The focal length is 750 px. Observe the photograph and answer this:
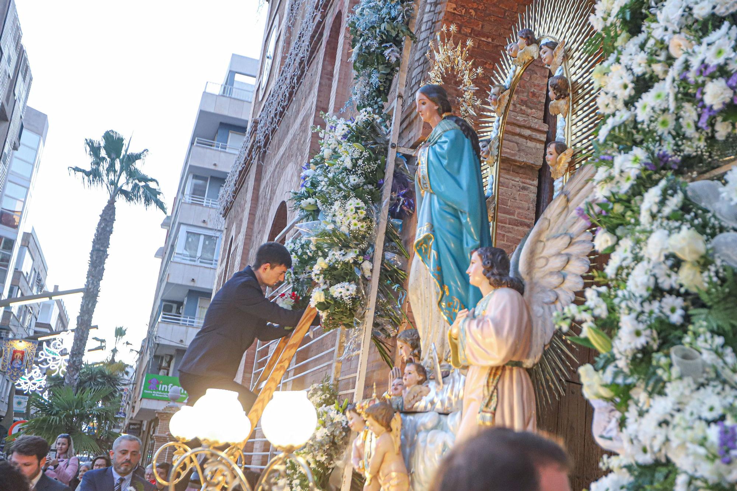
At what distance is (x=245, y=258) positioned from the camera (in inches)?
600

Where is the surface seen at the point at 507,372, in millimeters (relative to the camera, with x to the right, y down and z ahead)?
(718, 656, 3893)

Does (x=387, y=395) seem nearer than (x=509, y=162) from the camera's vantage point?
Yes

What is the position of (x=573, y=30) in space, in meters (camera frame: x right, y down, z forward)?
(1.61, -1.69, 5.91)

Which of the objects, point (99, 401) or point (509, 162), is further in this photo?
point (99, 401)

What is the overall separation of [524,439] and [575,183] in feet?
9.95

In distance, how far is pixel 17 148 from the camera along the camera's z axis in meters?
35.3

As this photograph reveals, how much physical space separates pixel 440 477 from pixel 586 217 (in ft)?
7.13

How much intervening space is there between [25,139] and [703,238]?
57087 millimetres

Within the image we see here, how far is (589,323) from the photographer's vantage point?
2.66 m

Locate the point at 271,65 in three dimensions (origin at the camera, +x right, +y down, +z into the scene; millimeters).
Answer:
(-2372, -4392, 18375)

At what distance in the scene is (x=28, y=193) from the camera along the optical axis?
2024 inches

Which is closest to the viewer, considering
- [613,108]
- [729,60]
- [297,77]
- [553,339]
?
[729,60]

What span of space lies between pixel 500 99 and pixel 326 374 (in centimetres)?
291

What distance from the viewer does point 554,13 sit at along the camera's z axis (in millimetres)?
6184

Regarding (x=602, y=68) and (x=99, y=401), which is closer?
(x=602, y=68)

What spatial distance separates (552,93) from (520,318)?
2.53 meters

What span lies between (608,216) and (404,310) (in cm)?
339

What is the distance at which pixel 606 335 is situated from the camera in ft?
8.70

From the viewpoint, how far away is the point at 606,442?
2.62 m

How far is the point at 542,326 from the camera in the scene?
13.3ft

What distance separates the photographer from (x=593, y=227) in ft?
15.8

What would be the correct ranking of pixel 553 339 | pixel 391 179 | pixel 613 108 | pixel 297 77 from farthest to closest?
pixel 297 77, pixel 391 179, pixel 553 339, pixel 613 108
